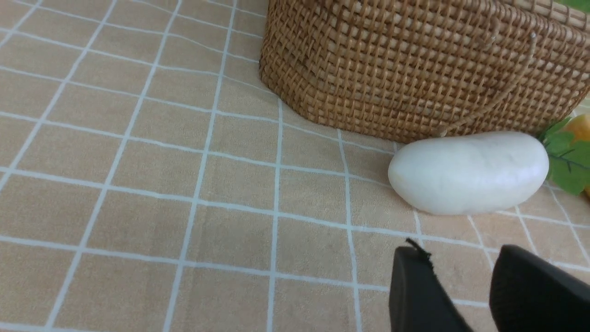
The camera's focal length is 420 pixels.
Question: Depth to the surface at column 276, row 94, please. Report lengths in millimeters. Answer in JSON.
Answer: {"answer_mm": 324}

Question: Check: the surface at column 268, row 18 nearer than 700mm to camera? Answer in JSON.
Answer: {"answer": true}

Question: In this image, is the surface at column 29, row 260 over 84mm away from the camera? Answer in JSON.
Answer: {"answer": true}

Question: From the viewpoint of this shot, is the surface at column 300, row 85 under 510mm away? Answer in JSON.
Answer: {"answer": true}

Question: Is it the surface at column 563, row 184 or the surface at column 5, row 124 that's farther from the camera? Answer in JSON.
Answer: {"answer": "surface at column 563, row 184"}

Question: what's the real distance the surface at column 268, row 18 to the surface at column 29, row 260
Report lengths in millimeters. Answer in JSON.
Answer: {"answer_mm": 240}

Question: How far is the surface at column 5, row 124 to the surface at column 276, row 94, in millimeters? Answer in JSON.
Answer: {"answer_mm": 176}

